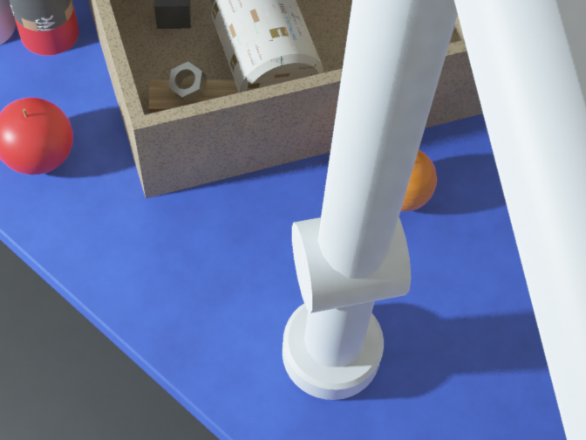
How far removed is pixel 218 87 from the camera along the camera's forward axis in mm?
1033

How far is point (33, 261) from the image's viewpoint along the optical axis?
0.96 meters

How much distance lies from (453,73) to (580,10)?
66.7 centimetres

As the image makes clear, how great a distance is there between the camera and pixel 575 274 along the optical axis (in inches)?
12.00

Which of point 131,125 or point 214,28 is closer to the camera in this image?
point 131,125

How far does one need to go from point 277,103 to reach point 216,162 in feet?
0.31

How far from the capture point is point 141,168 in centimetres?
95.0

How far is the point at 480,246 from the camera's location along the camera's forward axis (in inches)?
38.92

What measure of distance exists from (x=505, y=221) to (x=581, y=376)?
0.71 m

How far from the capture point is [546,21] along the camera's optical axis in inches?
12.49

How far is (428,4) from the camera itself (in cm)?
46.1

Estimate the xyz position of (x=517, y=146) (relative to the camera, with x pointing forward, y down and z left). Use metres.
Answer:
(0.320, -0.023, -0.070)

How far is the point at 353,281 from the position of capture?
729 millimetres

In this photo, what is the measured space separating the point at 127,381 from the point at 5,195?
0.84 m

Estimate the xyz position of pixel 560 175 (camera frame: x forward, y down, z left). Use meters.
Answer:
(0.309, -0.014, -0.081)

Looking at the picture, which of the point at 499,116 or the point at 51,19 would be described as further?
the point at 51,19
